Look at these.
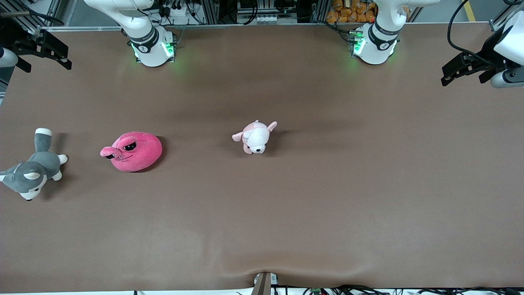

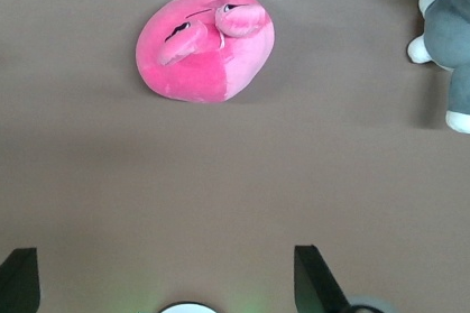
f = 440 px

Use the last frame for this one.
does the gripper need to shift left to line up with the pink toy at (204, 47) No.
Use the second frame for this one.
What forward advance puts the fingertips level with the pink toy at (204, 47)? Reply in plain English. 35.3 centimeters ahead.
